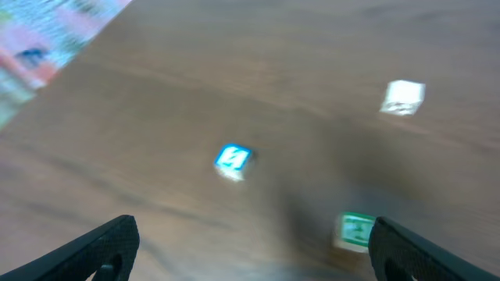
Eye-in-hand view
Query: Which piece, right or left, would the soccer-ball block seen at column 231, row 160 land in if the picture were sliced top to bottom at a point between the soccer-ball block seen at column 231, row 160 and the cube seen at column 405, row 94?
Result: left
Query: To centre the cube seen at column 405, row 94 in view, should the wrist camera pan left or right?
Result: right
